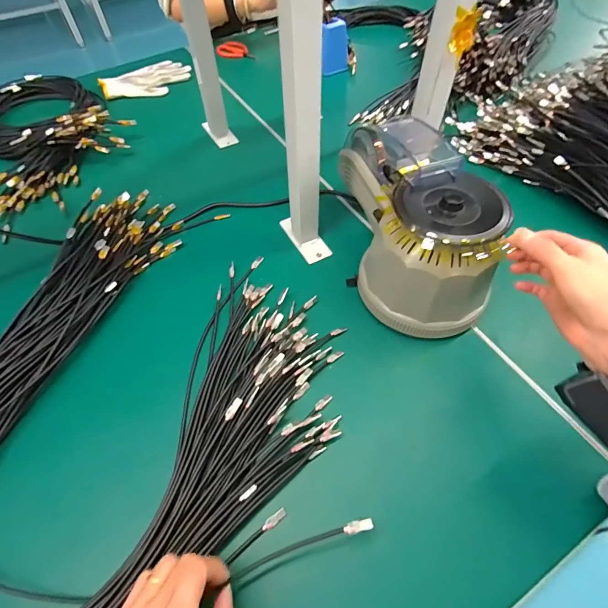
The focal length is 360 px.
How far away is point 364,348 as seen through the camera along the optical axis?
0.446 metres

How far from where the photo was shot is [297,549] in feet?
1.145

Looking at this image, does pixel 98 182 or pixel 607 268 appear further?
pixel 98 182

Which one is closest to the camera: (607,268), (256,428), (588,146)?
(607,268)

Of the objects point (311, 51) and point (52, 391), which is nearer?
point (52, 391)

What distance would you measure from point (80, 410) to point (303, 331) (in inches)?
11.49

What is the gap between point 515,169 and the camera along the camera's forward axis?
623 mm

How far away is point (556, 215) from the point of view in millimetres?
585

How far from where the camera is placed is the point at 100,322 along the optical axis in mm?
478

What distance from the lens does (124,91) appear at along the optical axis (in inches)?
32.25

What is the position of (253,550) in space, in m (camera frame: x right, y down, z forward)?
(-0.046, 0.222, 0.327)

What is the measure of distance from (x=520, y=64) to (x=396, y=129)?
1.819 ft

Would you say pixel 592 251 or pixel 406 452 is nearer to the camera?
pixel 592 251

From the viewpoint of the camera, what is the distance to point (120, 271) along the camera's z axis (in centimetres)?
50.0

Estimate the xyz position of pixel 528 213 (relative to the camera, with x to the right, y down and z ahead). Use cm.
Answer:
(37.8, -15.3, 61.4)

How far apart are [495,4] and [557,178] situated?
81.0cm

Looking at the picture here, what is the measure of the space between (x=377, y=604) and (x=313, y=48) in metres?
0.666

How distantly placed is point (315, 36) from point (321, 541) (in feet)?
2.032

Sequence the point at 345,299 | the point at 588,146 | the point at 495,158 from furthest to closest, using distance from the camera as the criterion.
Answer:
the point at 495,158 > the point at 588,146 > the point at 345,299

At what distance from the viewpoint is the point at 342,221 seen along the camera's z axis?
569 millimetres

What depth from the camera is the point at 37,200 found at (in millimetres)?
621

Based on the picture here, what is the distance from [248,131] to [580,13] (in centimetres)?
116.5

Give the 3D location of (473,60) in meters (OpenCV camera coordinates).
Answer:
(0.369, -0.529, 0.790)
